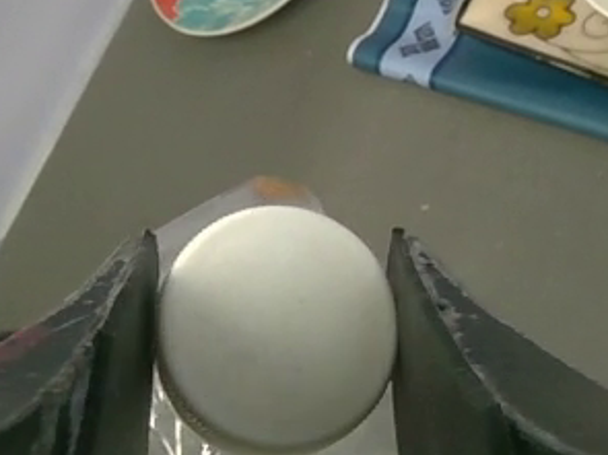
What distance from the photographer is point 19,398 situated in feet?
0.257

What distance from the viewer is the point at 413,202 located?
1.941 feet

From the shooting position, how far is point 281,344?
0.123 m

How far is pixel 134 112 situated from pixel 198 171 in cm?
11.1

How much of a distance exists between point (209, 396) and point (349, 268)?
2.8cm

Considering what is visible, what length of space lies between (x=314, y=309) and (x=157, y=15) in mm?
714

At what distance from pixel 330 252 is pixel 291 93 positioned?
0.561 m

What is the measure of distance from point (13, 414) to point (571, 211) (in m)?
0.503

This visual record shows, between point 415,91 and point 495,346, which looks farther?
point 415,91

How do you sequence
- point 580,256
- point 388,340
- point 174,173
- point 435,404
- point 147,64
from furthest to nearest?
point 147,64
point 174,173
point 580,256
point 388,340
point 435,404

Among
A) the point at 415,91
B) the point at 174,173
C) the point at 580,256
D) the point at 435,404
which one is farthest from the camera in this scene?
the point at 174,173

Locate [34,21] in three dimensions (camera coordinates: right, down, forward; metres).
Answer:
(-0.278, -0.212, 0.812)

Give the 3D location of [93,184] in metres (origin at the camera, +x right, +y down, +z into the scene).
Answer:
(-0.198, -0.042, 0.763)

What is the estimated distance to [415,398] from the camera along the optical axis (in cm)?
8.4

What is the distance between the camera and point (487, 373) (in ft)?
0.284

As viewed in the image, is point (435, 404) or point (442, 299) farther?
point (442, 299)

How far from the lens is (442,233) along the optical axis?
57.4cm

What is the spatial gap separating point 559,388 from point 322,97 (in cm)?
58.7

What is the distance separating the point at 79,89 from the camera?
83.0cm

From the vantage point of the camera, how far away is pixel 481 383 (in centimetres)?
8.4

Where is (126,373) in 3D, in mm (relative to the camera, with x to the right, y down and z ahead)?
(-19, 15, 86)

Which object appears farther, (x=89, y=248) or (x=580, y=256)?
(x=89, y=248)

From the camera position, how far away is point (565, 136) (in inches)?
21.59
